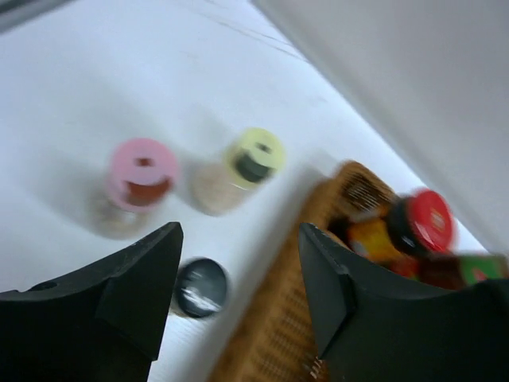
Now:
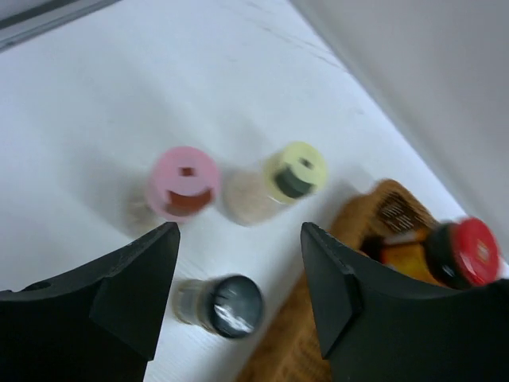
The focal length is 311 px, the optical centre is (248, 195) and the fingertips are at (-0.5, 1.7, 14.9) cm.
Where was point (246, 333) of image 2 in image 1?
[214, 312]
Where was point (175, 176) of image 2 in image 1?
[132, 167]
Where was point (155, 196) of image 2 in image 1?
[114, 188]
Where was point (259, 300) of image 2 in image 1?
[223, 279]
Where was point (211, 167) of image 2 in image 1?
[168, 156]
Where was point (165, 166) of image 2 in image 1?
[120, 158]
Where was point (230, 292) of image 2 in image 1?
[195, 275]
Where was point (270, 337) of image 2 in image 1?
[246, 320]
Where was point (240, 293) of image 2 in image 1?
[205, 274]
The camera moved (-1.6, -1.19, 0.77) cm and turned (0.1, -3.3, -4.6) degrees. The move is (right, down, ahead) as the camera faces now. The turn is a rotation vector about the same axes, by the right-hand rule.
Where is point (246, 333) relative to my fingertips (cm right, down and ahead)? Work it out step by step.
Match in image 1: (214, 312)
Lens distortion: small
Without the rotation = (214, 312) rotated by (-0.1, 3.3, 4.6) degrees = (223, 310)
Disparity in x = 223 − 246 = -23 px
Pixels from centre = 223 − 248 = -25 px
Depth = (focal length × move right − pixels from centre × move ahead) ÷ disparity = (311 × (-1.6) − (-25) × 0.77) ÷ (-23) = (-497.6 − (-19.25)) ÷ (-23) = -478.35 ÷ (-23) = 20.8 cm
Right of the camera = (x − centre x) × depth ÷ focal length = (246 − 248) × 20.8 ÷ 311 = -0.1 cm
Down from the camera = (y − centre y) × depth ÷ focal length = (333 − 195) × 20.8 ÷ 311 = 9.2 cm
Offset = (right, down, depth) − fingertips = (-0.1, 9.2, 20.8) − (-0.5, 1.7, 14.9) = (0.4, 7.5, 5.9) cm
Between the fingers? no
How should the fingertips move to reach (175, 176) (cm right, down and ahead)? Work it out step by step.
Match in image 1: (132, 167)
Lens distortion: small
Without the rotation = (132, 167) rotated by (-0.1, 3.3, 4.6) degrees = (155, 160)
Disparity in x = 155 − 175 = -20 px
Pixels from centre = 155 − 248 = -93 px
Depth = (focal length × move right − pixels from centre × move ahead) ÷ disparity = (311 × (-1.6) − (-93) × 0.77) ÷ (-20) = (-497.6 − (-71.61)) ÷ (-20) = -425.99 ÷ (-20) = 21.3 cm
Right of the camera = (x − centre x) × depth ÷ focal length = (175 − 248) × 21.3 ÷ 311 = -5.0 cm
Down from the camera = (y − centre y) × depth ÷ focal length = (176 − 195) × 21.3 ÷ 311 = -1.3 cm
Offset = (right, down, depth) − fingertips = (-5.0, -1.3, 21.3) − (-0.5, 1.7, 14.9) = (-4.5, -3.0, 6.4) cm
Between the fingers? no
